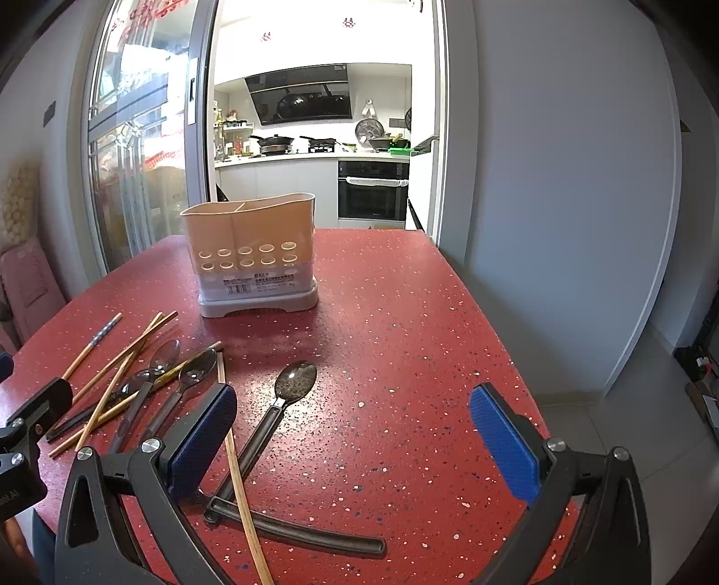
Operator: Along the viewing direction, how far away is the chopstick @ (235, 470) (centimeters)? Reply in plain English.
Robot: The chopstick @ (235, 470) has a depth from the camera of 13.4 cm.
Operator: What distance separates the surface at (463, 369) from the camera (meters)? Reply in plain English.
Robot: The surface at (463, 369) has a depth from the camera of 0.214 m.
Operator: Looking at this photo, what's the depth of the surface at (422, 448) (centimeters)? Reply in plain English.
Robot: The surface at (422, 448) is at a depth of 15.4 cm.
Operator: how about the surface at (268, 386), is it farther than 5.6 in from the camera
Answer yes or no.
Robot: yes
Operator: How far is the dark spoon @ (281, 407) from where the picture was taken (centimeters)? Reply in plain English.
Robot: From where the picture was taken, the dark spoon @ (281, 407) is about 18.3 cm away.
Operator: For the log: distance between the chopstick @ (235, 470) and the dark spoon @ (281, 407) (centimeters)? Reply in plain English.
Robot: The vector from the chopstick @ (235, 470) to the dark spoon @ (281, 407) has a length of 5.8 cm.
